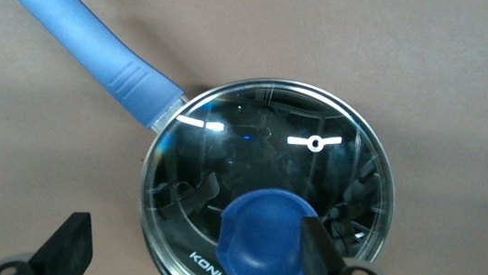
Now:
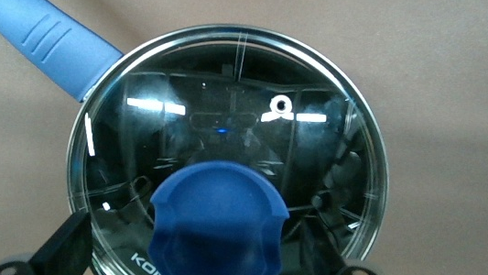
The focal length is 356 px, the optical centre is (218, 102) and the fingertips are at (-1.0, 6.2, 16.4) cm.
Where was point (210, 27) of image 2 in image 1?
[252, 81]
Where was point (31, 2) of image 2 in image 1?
[119, 52]
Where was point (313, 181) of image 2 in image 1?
[331, 195]
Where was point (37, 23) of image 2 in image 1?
[123, 68]
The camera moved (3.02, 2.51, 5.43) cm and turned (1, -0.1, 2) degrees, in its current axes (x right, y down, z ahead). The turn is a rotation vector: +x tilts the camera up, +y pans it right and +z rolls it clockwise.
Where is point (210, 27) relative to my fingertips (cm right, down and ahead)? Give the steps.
Same point in image 1: (252, 81)
Lens distortion: small
Without the rotation = (252, 81) rotated by (-1, 0.1, -2) degrees = (252, 86)
Parallax in y = 86 - 27 = 59 px
Pixels from centre = 86 - 102 = -16 px
Depth = (focal length · move down - pixels from centre · move ahead) / parallax = (356 · 2.51 - (-16) · 5.43) / 59 = (893.56 - (-86.88)) / 59 = 980.44 / 59 = 16.6 cm
Right of the camera = (x - centre x) · depth / focal length = (210 - 218) · 16.6 / 356 = -0.4 cm
Down from the camera = (y - centre y) · depth / focal length = (27 - 102) · 16.6 / 356 = -3.5 cm
From the fingertips = (right, down, depth) - fingertips = (-0.4, -3.5, 16.6) - (-1.0, 6.2, 16.4) = (0.6, -9.7, 0.2) cm
If I closed now, would that point be between the fingertips? no
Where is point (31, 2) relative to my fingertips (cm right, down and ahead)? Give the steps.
Same point in image 1: (119, 52)
Lens distortion: small
Without the rotation = (119, 52) rotated by (-1, 0.1, -2) degrees = (118, 62)
Parallax in x = 118 - 31 = 87 px
Pixels from centre = 118 - 218 = -100 px
Depth = (focal length · move right - pixels from centre · move ahead) / parallax = (356 · 3.02 - (-100) · 5.43) / 87 = (1075.12 - (-543)) / 87 = 1618.12 / 87 = 18.6 cm
Right of the camera ≈ -9.9 cm
Down from the camera ≈ -5.3 cm
From the fingertips = (right, down, depth) - fingertips = (-9.9, -5.3, 18.6) - (-1.0, 6.2, 16.4) = (-8.9, -11.5, 2.2) cm
If I closed now, would that point be between the fingertips? no
